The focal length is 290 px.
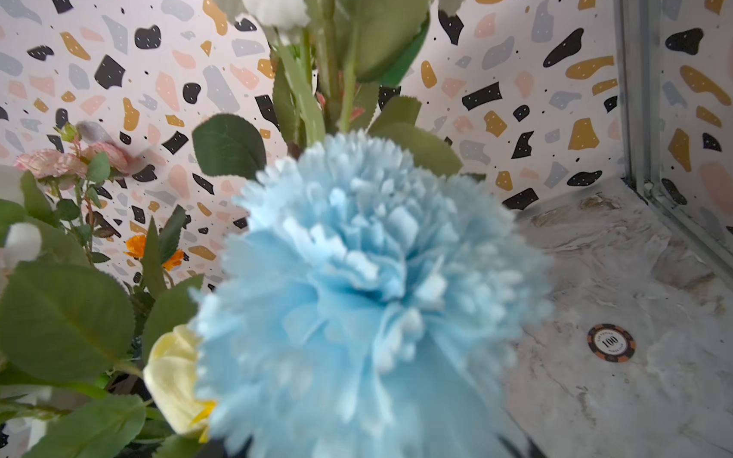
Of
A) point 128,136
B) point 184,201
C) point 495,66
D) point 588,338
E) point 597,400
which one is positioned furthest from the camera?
point 184,201

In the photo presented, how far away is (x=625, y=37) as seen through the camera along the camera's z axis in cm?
34.2

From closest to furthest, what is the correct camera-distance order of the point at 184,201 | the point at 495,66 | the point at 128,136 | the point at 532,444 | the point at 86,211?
the point at 532,444
the point at 495,66
the point at 86,211
the point at 128,136
the point at 184,201

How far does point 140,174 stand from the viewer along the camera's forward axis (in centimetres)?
56.7

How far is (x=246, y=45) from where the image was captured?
41.3cm

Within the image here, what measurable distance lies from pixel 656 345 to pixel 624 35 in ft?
1.088

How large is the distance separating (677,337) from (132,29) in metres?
0.758

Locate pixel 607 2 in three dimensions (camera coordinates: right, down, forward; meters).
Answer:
(0.286, -0.250, 0.334)

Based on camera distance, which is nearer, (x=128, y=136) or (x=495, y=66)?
(x=495, y=66)

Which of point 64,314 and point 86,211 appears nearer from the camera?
point 64,314

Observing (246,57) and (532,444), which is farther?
(246,57)

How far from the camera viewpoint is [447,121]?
0.446 m

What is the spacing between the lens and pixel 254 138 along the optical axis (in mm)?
154

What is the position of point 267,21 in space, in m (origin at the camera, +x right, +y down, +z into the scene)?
(-0.032, -0.063, 0.093)

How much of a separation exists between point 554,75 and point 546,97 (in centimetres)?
2.8

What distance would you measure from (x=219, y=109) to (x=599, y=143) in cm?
60.1

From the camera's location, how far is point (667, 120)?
1.192ft

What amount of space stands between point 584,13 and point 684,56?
0.113 m

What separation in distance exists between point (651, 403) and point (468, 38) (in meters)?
0.419

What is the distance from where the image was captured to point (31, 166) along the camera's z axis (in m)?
0.419

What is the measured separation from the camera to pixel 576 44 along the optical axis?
1.194ft

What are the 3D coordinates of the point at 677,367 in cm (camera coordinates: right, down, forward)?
(29.2, 12.1, 27.0)

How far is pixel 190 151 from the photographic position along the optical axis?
52.6cm
